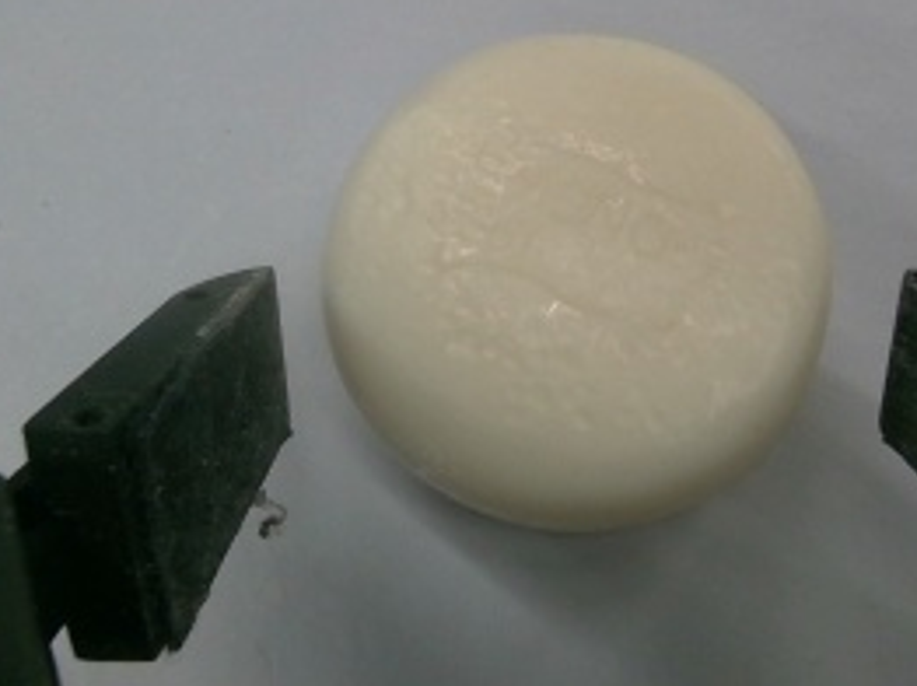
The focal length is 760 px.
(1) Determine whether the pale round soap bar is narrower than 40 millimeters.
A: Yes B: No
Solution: B
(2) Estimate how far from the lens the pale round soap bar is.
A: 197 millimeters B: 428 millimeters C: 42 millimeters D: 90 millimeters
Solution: D
